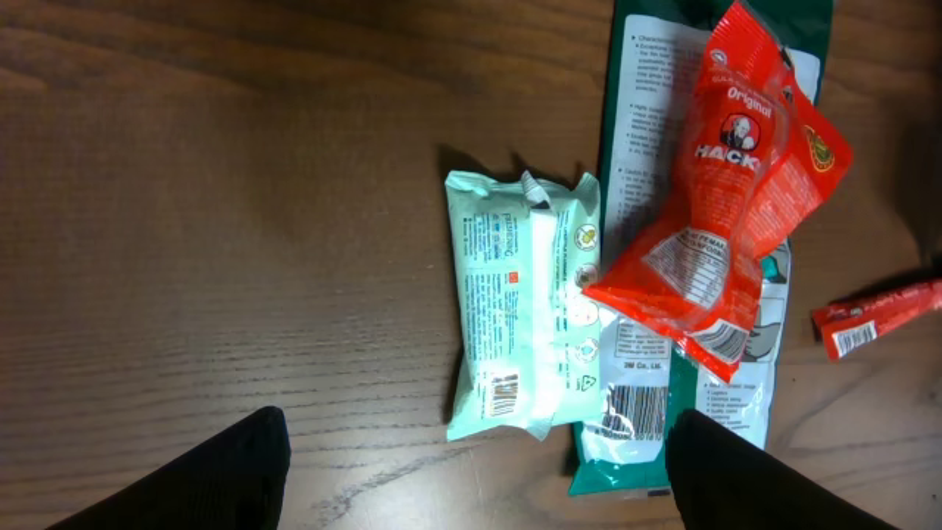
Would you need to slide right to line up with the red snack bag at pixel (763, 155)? yes
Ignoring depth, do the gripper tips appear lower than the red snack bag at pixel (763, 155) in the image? yes
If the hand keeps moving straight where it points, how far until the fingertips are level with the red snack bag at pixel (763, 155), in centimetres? ~14.1 centimetres
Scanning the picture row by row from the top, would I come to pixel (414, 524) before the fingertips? no
